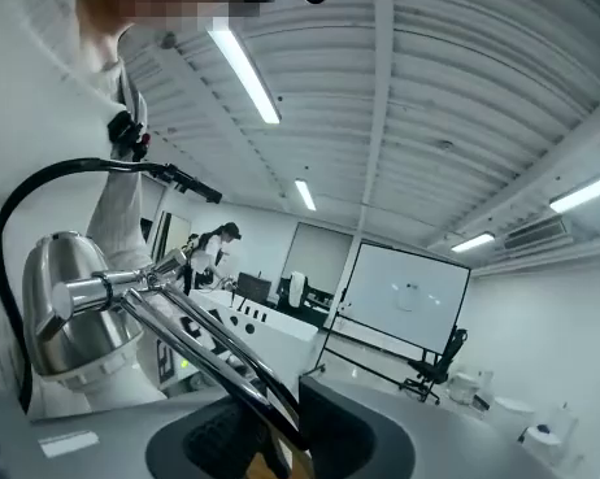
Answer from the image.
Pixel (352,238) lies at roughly 4.4 meters from the camera.
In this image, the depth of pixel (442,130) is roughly 1.6 meters.
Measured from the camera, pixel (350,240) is 4.4 meters away.
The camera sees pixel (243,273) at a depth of 4.2 meters.
